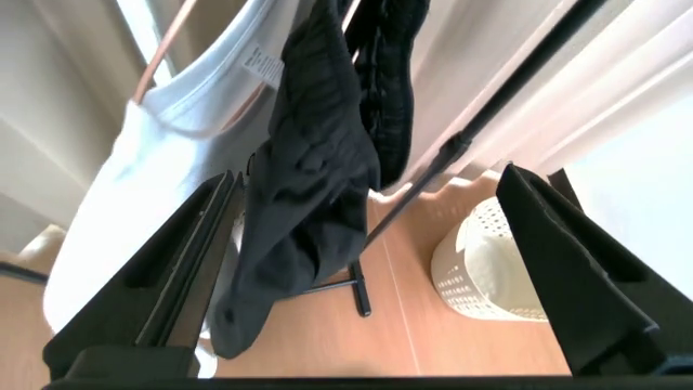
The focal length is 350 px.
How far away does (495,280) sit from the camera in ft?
4.29

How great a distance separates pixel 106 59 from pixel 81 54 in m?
0.03

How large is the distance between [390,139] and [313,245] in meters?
0.15

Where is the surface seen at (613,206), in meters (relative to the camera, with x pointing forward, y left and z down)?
(1.306, -1.002, 0.045)

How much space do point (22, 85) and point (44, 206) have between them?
0.48 meters

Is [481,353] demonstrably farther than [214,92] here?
Yes

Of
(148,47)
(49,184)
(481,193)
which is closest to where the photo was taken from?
(148,47)

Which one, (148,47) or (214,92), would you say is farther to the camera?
(148,47)

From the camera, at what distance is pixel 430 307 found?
123.9cm

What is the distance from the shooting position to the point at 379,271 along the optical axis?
1.26 m

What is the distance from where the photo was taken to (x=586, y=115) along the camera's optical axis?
1.06 meters

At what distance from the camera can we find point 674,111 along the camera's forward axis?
1091 mm

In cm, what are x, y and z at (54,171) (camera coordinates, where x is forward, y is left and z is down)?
(67.1, 55.7, -4.3)

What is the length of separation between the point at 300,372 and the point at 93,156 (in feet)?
2.72

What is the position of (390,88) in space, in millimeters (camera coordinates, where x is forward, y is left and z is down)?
(347, -45, -104)

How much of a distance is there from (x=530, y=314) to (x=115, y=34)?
3.808 feet

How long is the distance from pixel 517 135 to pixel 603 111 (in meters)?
0.25

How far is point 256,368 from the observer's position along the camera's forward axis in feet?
3.52

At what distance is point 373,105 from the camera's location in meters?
0.36

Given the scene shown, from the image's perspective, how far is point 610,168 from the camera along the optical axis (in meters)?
1.30

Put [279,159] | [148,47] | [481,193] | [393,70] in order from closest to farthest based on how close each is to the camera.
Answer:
[279,159], [393,70], [148,47], [481,193]

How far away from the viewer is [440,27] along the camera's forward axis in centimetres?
65.2

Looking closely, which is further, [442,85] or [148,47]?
[442,85]
